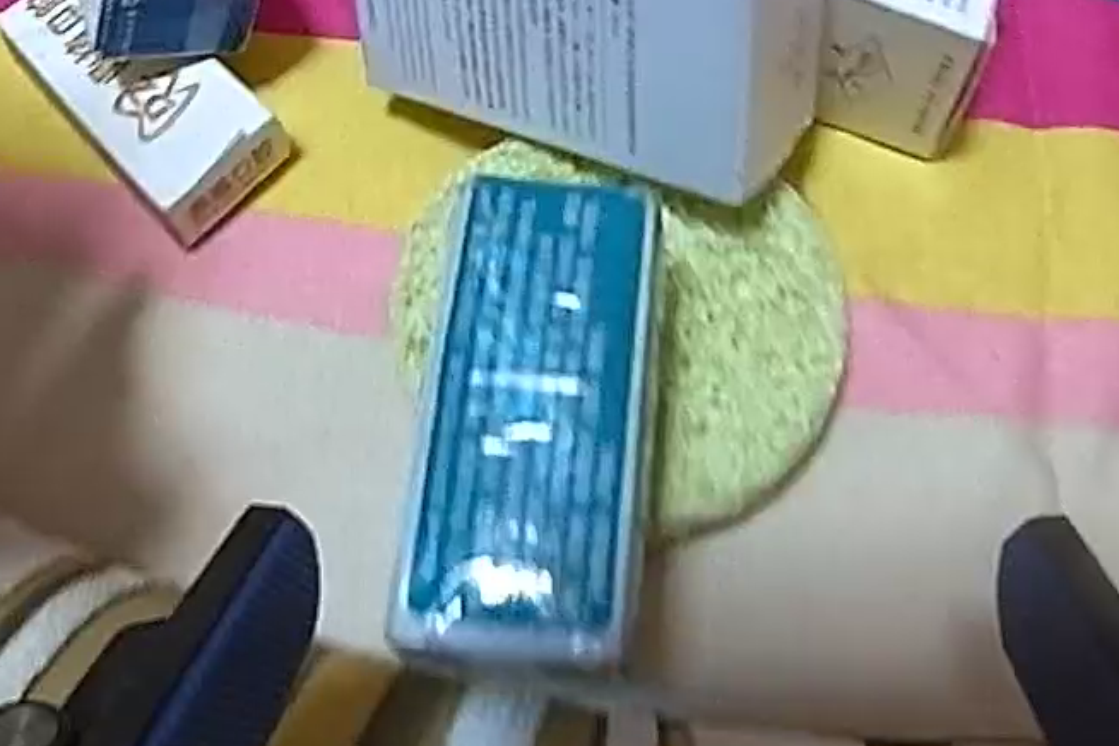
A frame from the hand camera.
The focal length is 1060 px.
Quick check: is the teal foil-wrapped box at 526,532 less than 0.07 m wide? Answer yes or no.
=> Yes.
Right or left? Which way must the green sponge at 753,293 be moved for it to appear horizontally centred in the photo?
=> Left.
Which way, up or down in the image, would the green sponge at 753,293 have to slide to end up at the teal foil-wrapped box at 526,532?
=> Down.
